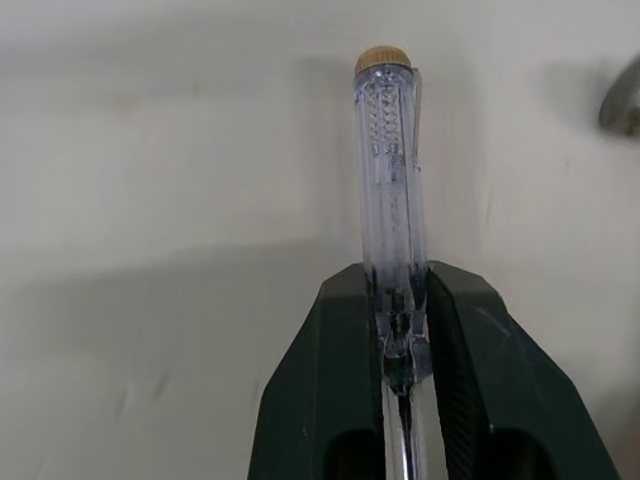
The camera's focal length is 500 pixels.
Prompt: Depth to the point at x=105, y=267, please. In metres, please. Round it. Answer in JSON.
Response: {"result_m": 0.11}

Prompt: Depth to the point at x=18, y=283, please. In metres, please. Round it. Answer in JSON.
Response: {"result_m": 0.11}

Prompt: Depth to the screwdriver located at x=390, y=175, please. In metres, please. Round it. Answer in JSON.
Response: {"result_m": 0.10}

